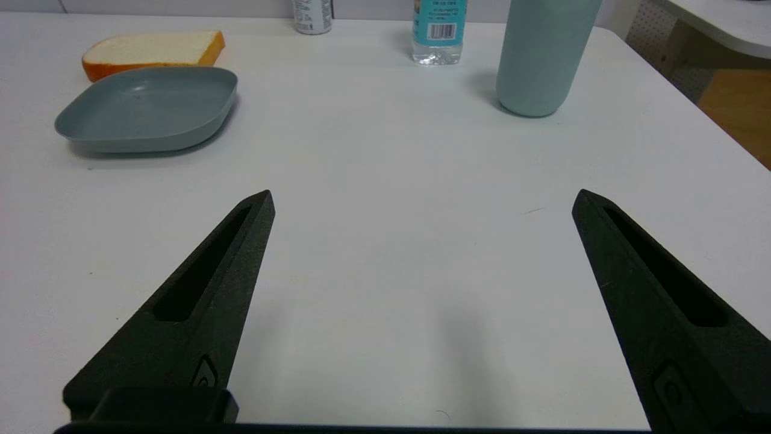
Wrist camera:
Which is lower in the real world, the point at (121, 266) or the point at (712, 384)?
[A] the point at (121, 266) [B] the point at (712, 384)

[A] the point at (121, 266)

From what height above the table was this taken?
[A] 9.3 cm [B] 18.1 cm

[B] 18.1 cm

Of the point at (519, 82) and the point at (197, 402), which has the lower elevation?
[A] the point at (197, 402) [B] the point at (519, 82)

[B] the point at (519, 82)

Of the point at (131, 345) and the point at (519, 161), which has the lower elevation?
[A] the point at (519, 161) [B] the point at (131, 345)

[A] the point at (519, 161)

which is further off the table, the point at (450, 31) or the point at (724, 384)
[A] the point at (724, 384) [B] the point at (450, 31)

[A] the point at (724, 384)

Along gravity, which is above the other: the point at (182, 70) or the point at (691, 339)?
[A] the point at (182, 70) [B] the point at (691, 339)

[B] the point at (691, 339)

